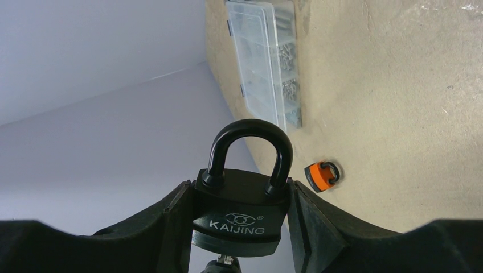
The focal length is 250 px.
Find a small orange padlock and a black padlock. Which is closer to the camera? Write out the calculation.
Small orange padlock: pixel (322, 179), depth ≈ 37.2 cm
Black padlock: pixel (242, 197), depth ≈ 13.0 cm
Comparison: 13.0 < 37.2
Closer to the camera: black padlock
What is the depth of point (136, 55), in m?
0.719
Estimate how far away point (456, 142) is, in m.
0.189
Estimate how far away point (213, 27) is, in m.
0.649
